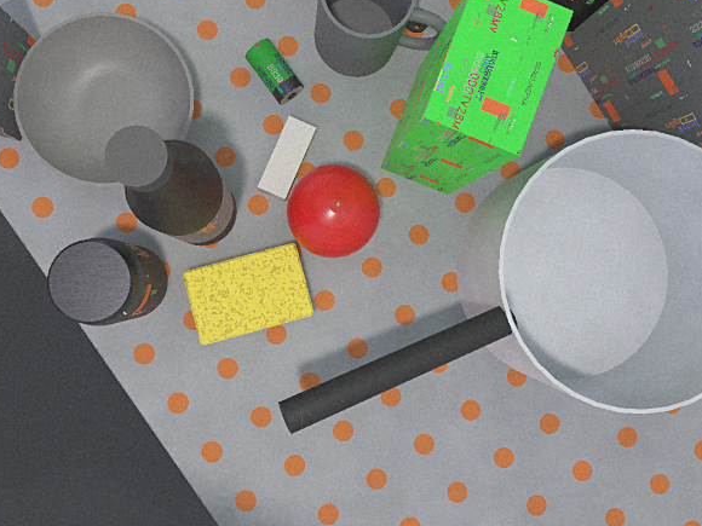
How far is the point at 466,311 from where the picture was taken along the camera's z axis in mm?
531

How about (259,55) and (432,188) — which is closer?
(259,55)

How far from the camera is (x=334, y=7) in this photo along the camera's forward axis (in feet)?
1.745

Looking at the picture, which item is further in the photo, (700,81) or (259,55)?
(259,55)

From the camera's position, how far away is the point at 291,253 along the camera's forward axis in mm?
500

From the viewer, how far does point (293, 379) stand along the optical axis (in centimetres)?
52.2

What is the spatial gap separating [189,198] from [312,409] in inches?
5.93

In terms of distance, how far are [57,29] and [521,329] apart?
18.10 inches

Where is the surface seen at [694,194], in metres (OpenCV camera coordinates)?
(0.270, -0.054, 0.491)

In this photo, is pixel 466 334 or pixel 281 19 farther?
pixel 281 19

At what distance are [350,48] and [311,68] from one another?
6.7 cm

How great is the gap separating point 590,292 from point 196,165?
1.207 feet

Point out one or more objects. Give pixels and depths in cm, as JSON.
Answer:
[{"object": "box", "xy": [477, 86], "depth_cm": 37.3}, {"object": "mug", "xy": [368, 12], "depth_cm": 53.5}, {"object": "block", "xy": [287, 159], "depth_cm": 50.6}, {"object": "bowl", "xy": [98, 92], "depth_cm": 50.8}]

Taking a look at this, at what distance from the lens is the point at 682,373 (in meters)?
0.478

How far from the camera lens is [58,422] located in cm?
138.0

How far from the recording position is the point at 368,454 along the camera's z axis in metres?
0.527

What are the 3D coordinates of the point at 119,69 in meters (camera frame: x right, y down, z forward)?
(-0.199, -0.166, 0.510)

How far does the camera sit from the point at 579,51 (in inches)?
21.14
